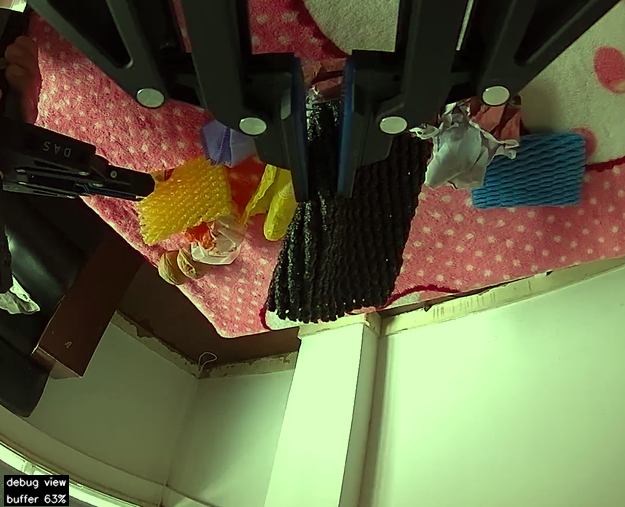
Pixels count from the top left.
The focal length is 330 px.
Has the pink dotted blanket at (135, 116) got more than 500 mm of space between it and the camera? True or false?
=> False.
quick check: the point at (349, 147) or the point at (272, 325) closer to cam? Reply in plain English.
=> Comparing how far the point at (349, 147) and the point at (272, 325) are from the camera, the nearer is the point at (349, 147).
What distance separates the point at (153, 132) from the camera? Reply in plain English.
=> By my estimate, the point at (153, 132) is 241 mm from the camera.
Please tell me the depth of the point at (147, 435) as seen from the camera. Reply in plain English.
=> The point at (147, 435) is at a depth of 1478 mm.
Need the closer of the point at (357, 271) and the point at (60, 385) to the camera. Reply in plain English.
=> Between the point at (357, 271) and the point at (60, 385), the one that comes first in depth is the point at (357, 271).
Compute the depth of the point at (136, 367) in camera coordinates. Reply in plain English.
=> In camera coordinates, the point at (136, 367) has a depth of 1608 mm.
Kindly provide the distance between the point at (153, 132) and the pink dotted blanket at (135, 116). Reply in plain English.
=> The real-world distance between the point at (153, 132) and the pink dotted blanket at (135, 116) is approximately 22 mm.
